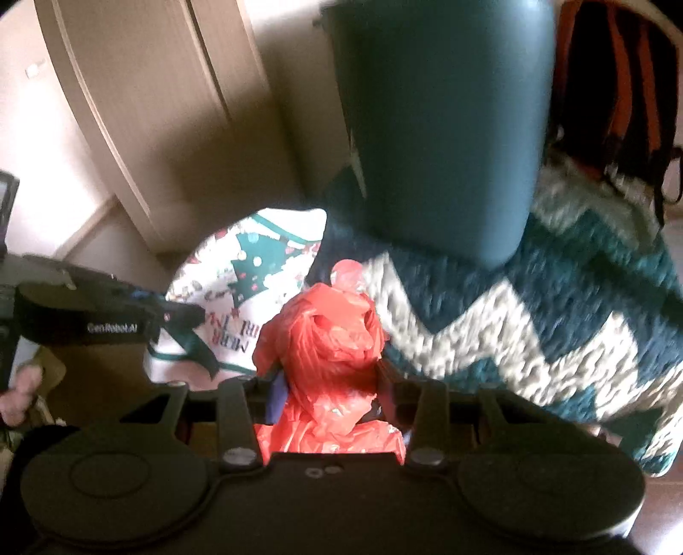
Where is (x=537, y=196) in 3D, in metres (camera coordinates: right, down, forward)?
(0.318, -0.149, 0.415)

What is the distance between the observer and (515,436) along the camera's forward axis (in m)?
0.06

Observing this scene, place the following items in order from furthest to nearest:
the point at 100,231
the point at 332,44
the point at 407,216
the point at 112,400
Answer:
the point at 100,231 > the point at 112,400 > the point at 407,216 > the point at 332,44

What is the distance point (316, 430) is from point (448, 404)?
0.07 metres

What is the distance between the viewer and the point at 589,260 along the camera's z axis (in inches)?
12.34

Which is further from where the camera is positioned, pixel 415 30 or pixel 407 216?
pixel 407 216

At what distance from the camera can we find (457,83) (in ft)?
0.65

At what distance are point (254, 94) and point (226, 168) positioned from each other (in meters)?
0.26

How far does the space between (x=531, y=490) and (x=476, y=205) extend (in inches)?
11.38

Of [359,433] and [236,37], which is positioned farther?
[236,37]

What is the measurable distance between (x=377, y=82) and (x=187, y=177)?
880 millimetres

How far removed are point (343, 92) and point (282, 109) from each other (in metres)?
0.56

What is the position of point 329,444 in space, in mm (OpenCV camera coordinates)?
(-3, 68, 127)

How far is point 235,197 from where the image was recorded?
94.8cm

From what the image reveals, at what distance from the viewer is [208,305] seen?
221 millimetres

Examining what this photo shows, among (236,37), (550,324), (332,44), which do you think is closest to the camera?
(332,44)

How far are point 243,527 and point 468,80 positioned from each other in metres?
0.28

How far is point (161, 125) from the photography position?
768mm

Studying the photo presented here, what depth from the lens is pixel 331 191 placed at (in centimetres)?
51.8

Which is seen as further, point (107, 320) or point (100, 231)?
point (100, 231)

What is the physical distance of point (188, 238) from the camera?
3.741ft

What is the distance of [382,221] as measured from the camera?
0.39 m

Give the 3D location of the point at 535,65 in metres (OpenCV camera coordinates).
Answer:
(0.151, -0.171, 0.160)
